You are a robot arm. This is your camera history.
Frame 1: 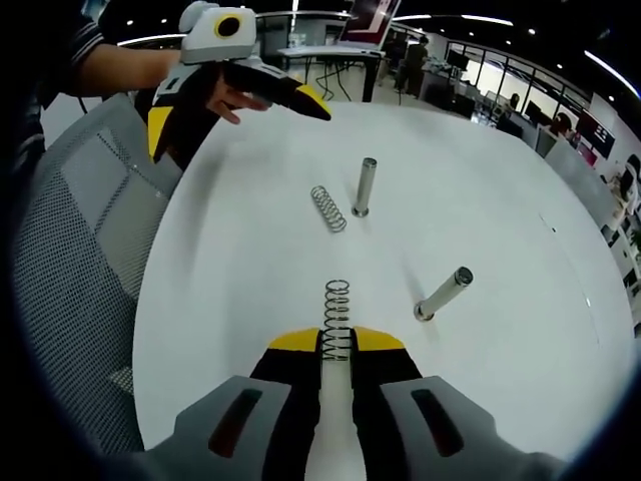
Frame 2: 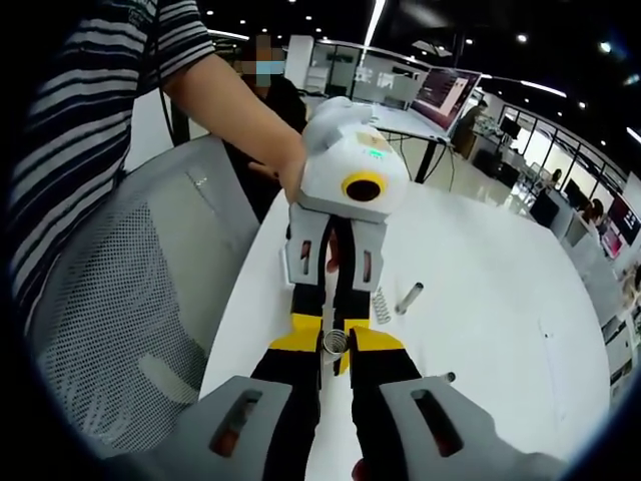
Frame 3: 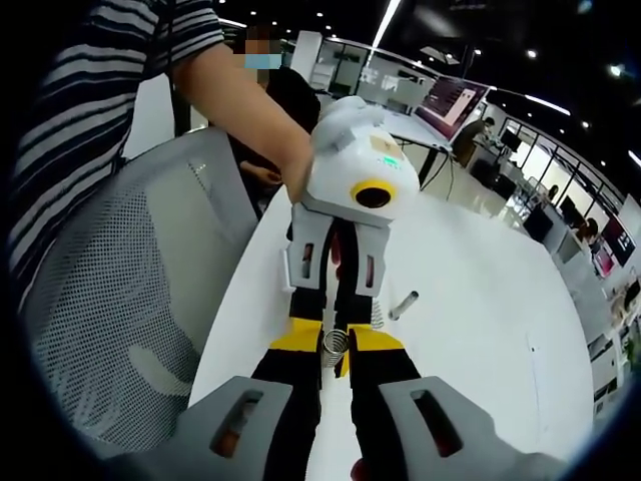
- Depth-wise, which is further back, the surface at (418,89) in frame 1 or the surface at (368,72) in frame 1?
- The surface at (418,89) in frame 1
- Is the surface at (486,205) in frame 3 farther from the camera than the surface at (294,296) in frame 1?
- Yes
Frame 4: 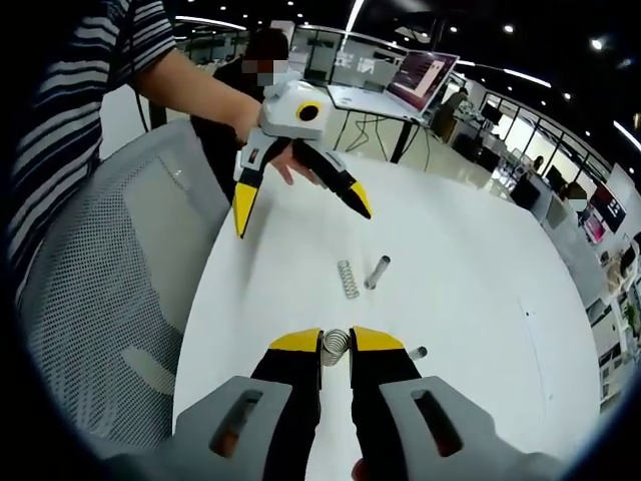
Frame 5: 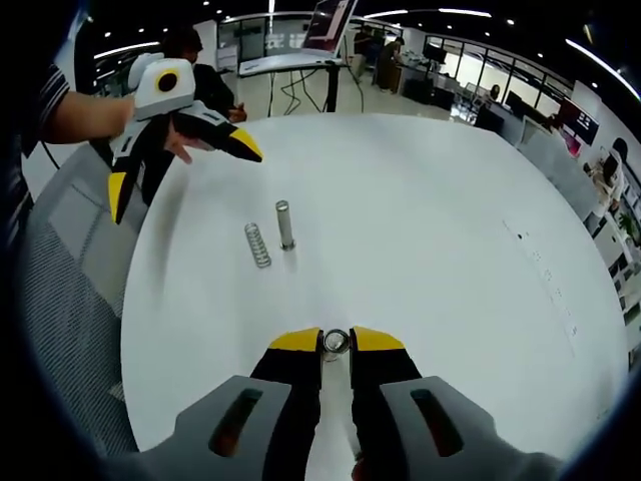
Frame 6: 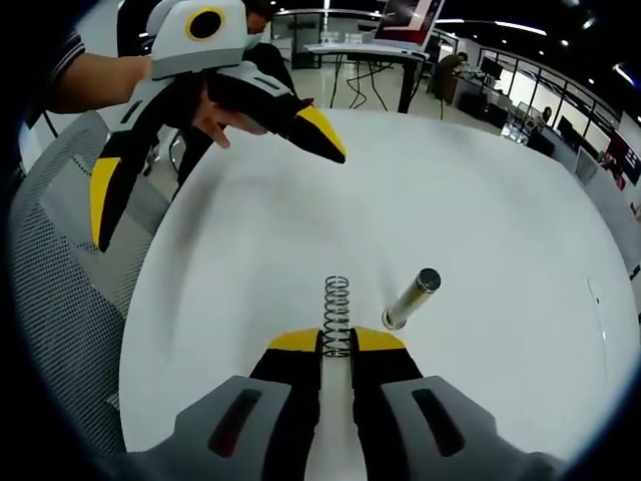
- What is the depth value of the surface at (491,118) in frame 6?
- 3094 mm
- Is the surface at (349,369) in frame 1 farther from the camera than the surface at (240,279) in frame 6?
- No
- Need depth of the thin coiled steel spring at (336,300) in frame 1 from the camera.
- 148 mm
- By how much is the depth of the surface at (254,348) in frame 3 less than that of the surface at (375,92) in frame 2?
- 4046 mm
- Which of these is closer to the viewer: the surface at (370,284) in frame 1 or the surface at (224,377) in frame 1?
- The surface at (224,377) in frame 1
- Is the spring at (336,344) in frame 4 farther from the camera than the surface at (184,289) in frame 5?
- No
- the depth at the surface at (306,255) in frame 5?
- 216 mm
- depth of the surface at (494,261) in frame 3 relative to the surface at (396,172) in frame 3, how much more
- 312 mm
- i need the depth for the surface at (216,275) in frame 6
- 145 mm
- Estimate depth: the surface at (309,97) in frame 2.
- 1844 mm
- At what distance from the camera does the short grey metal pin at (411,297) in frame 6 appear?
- 92 mm
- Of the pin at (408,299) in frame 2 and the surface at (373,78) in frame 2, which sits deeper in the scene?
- The surface at (373,78) in frame 2
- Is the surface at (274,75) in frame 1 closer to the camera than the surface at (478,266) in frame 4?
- Yes
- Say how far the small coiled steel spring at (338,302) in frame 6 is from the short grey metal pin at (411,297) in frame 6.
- 57 mm
